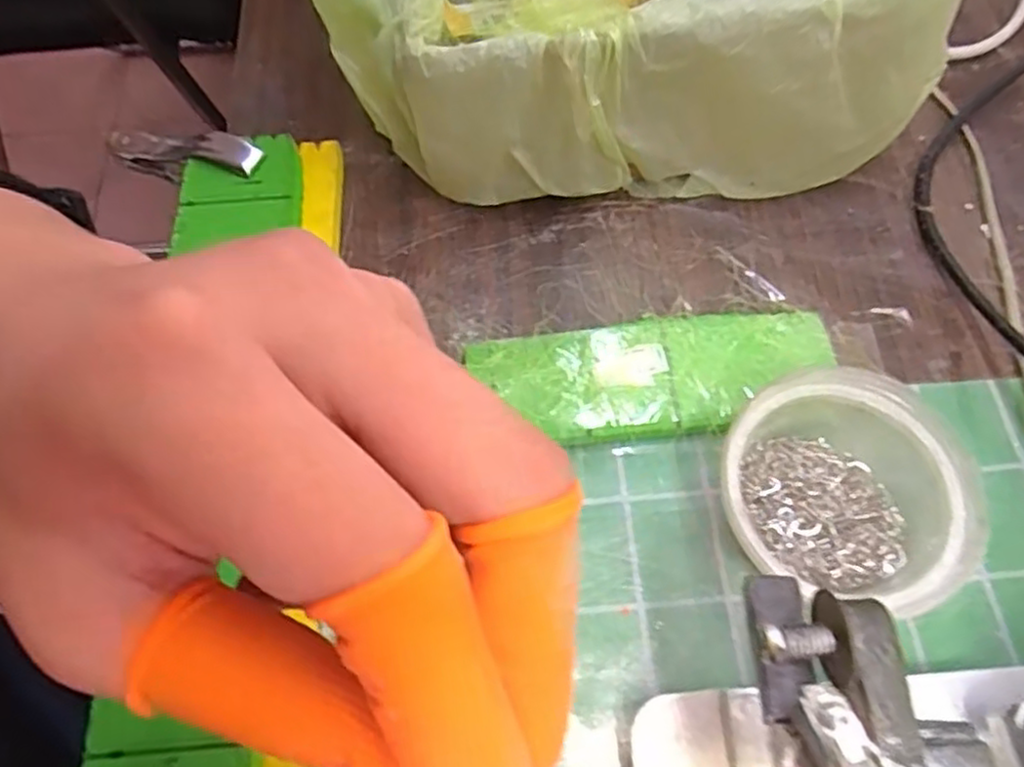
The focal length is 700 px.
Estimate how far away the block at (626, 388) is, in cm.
34.7
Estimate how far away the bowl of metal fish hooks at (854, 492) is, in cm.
30.2
